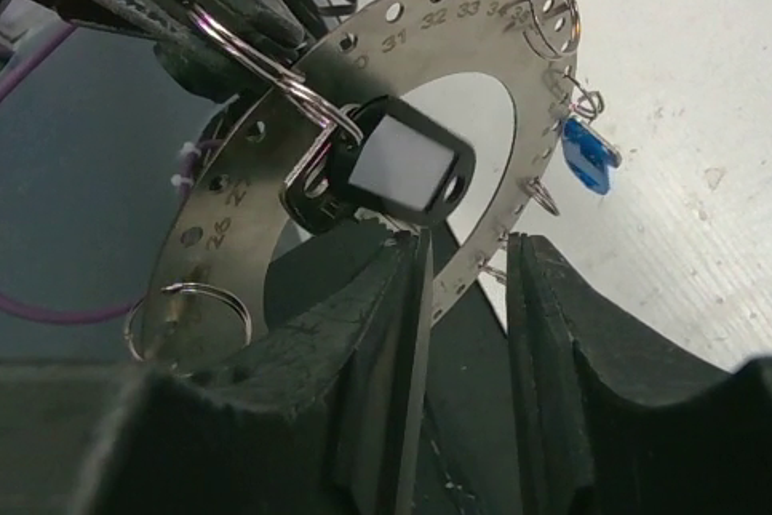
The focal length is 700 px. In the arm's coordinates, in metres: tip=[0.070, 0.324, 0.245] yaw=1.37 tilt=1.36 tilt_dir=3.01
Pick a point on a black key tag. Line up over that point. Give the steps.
Black key tag: at (403, 175)
Where the gripper would land: (619, 403)
Offset right in the image ≈ -0.006 m
Offset up in the image ≈ 0.007 m
Image right, in the arm's axes = (cos(yaw), sin(yaw)) = (cos(1.37), sin(1.37)) = (0.199, 0.980)
Image up, in the arm's axes = (-sin(yaw), cos(yaw)) = (-0.980, 0.199)
Move = offset right × image right + offset up × image up = -0.006 × (0.199, 0.980) + 0.007 × (-0.980, 0.199) = (-0.008, -0.004) m
Goal = tip + move = (0.070, 0.324) + (-0.008, -0.004) = (0.062, 0.320) m
Distance to move = √((-0.008)² + (-0.004)²) = 0.009 m
Lined up before moving (within 0.02 m)? 0.009 < 0.02, so yes
